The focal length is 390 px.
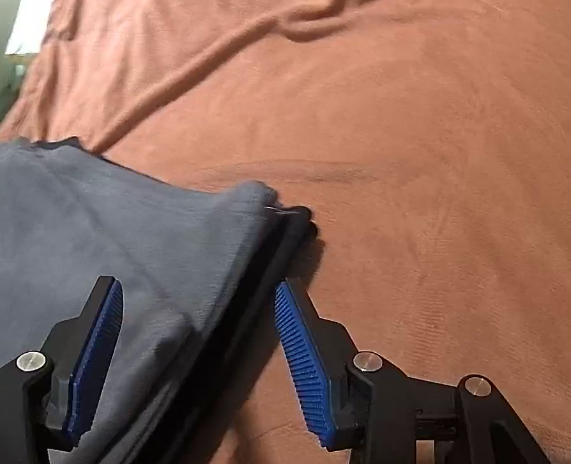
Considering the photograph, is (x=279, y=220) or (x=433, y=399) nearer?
(x=433, y=399)

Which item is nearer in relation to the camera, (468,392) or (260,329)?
(468,392)

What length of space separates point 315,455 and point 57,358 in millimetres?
116

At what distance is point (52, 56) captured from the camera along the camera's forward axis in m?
0.305

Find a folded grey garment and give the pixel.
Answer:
(88, 229)

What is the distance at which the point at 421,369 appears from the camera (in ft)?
0.504

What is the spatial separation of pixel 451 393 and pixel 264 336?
0.104 meters

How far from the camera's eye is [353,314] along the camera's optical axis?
174mm

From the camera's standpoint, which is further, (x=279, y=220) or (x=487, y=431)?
(x=279, y=220)

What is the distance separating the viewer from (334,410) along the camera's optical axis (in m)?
0.075

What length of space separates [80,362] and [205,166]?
0.179 metres

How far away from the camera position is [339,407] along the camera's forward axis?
76 millimetres

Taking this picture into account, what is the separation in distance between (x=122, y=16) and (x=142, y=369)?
31.3 cm

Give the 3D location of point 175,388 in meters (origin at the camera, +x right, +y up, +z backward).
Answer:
(-0.041, -0.065, -0.148)

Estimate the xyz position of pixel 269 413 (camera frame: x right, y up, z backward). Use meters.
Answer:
(-0.004, -0.079, -0.160)

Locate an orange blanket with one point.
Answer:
(426,75)

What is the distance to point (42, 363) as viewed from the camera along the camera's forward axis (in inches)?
2.76

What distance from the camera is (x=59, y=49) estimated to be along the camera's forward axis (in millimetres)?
307

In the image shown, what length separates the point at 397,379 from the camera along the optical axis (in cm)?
8.1
